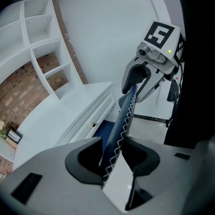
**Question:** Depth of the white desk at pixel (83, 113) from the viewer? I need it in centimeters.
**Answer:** 29 centimeters

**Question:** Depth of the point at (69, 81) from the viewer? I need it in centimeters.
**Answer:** 69 centimeters

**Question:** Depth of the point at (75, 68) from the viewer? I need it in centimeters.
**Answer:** 81 centimeters

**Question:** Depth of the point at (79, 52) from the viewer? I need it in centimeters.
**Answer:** 70 centimeters

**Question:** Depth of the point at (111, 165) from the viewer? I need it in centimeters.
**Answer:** 8 centimeters

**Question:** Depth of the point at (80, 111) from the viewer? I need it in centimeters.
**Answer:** 28 centimeters

